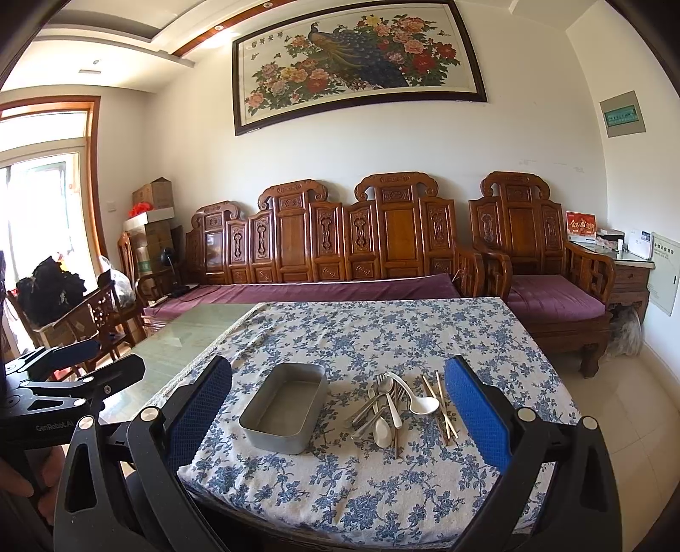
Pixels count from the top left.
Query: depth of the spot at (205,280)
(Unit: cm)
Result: It's roughly 197.3 cm from the lens.
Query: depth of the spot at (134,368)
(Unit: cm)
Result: It's roughly 12.7 cm from the lens.
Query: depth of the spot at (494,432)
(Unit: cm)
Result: It's roughly 6.8 cm from the lens.
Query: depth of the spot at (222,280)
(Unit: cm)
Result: It's roughly 193.0 cm from the lens.
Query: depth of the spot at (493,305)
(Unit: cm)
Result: It's roughly 81.7 cm from the lens.
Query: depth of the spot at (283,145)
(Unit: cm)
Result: It's roughly 163.2 cm from the lens.
